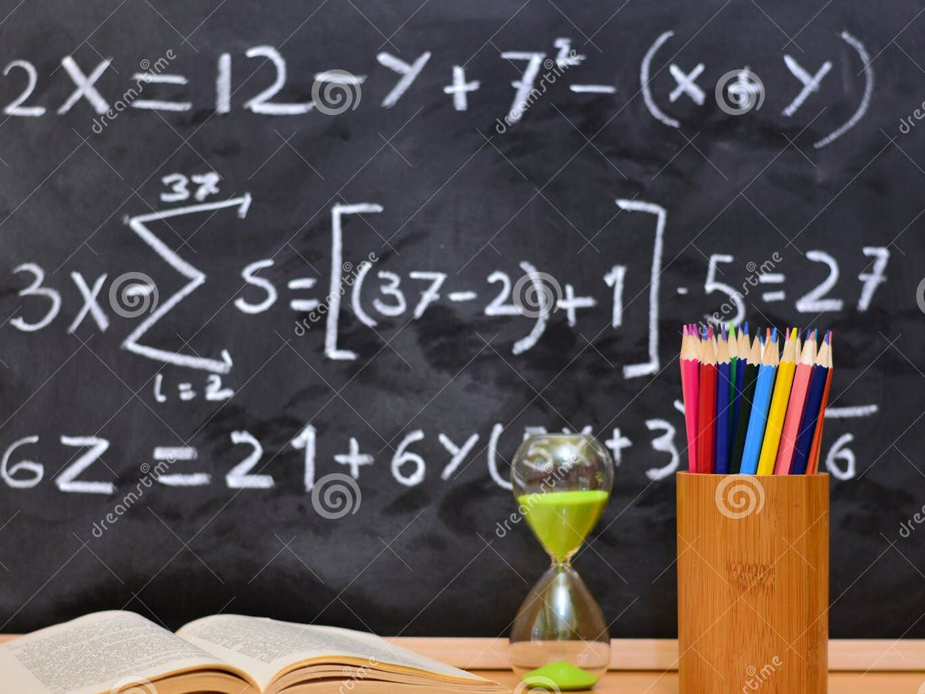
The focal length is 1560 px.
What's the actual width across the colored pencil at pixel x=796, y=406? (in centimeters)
0.7 centimeters

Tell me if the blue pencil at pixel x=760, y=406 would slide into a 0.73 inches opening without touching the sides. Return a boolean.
true

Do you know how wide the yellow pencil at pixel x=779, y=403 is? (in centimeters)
0.8 centimeters

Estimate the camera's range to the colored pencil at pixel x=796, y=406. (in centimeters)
70.7 centimeters

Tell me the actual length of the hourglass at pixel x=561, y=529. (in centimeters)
12.7 centimeters

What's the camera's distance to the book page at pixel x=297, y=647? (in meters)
0.713 meters

